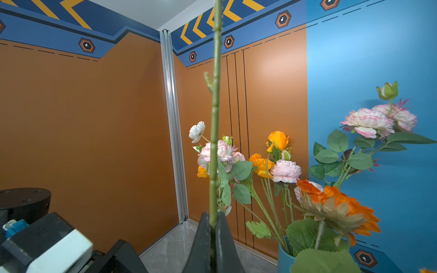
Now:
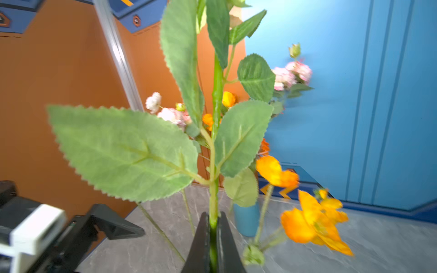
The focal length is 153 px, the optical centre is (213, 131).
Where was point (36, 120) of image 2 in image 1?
[86, 133]
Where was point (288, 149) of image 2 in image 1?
hidden
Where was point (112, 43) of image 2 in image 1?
[167, 75]
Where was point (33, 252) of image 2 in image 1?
out of view
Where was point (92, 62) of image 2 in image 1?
[146, 88]
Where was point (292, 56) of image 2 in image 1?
[384, 98]
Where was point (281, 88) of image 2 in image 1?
[373, 135]
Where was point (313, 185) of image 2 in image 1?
out of view
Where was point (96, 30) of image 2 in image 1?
[156, 63]
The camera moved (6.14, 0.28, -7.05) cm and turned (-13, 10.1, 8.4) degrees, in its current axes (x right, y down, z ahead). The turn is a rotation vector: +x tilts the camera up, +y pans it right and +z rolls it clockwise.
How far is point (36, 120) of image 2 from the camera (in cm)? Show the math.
In image 1: (86, 133)
Lens distortion: small
With the camera's turn undone = (86, 133) rotated by (13, -10.1, -8.4) degrees = (30, 120)
Shift in x = 30 − 36 = -6 px, too small to triangulate
Estimated depth ≈ 52.6 cm
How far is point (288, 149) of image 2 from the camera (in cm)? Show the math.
In image 1: hidden, so can't triangulate
Estimated depth ≈ 60.2 cm
